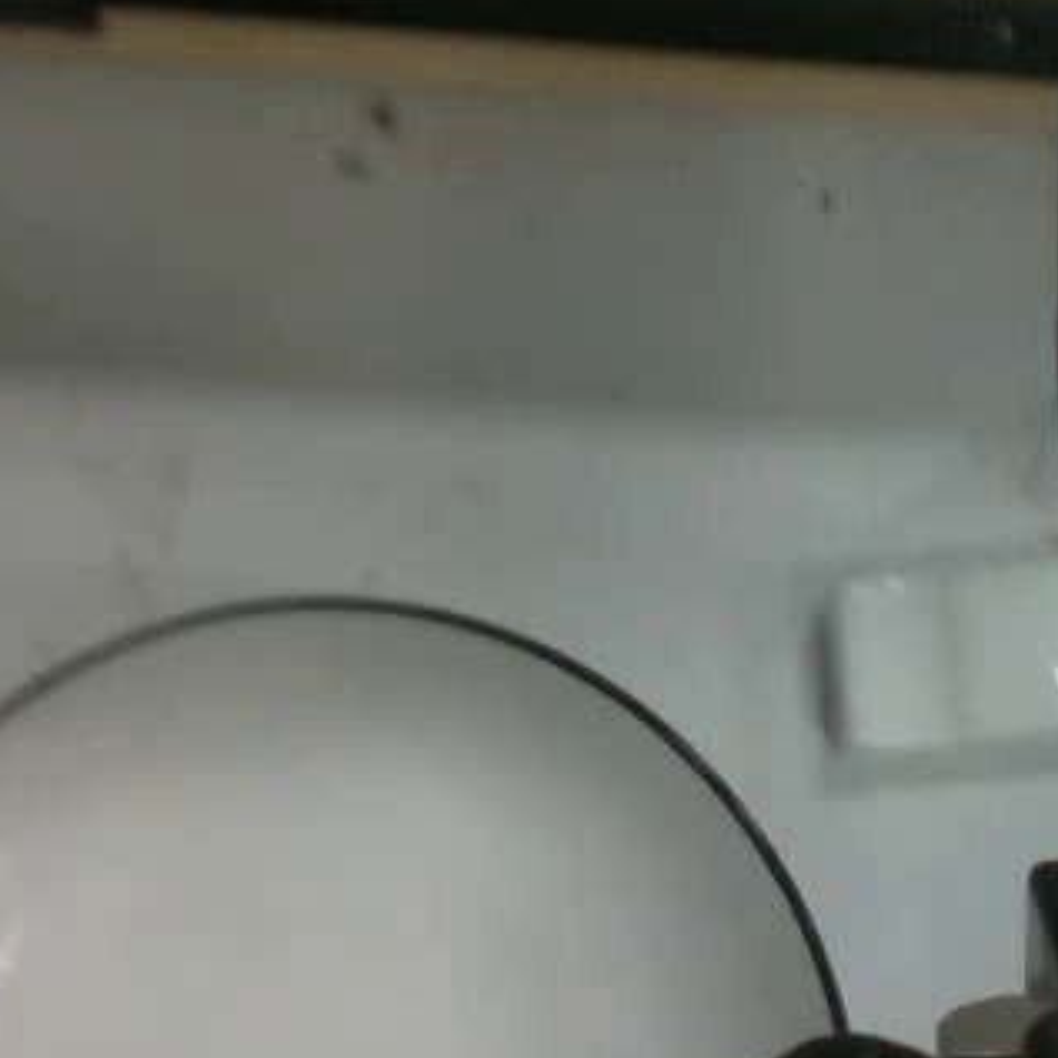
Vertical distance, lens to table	354 millimetres.
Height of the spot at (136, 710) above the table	22 millimetres.
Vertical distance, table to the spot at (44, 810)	20 millimetres.
